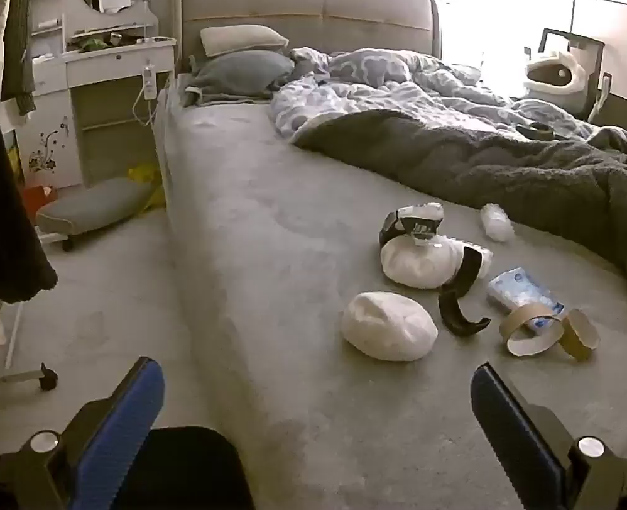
Q: Give me the difference in range between point (54, 83) and point (149, 295), the first being farther.
A: Approximately 22 cm.
Q: Depth check: which is nearer the camera, point (450, 380) or point (207, 246)?
A: Point (450, 380).
Q: What's the distance to point (342, 27) from the camera position?
A: Approximately 176 cm.
